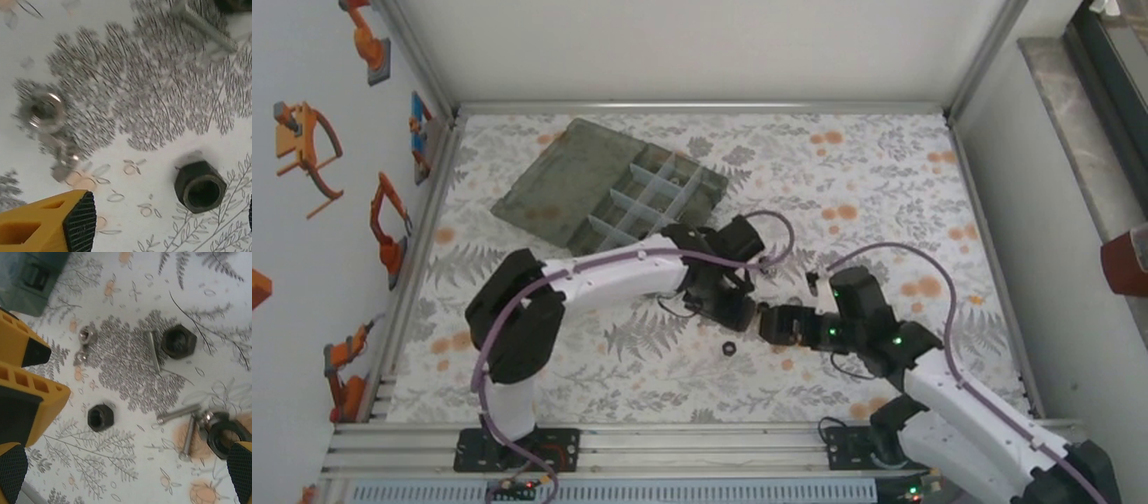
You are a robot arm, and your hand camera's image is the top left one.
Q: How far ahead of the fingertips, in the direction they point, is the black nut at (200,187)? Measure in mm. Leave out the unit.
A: 54
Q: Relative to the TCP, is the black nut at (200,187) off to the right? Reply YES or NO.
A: YES
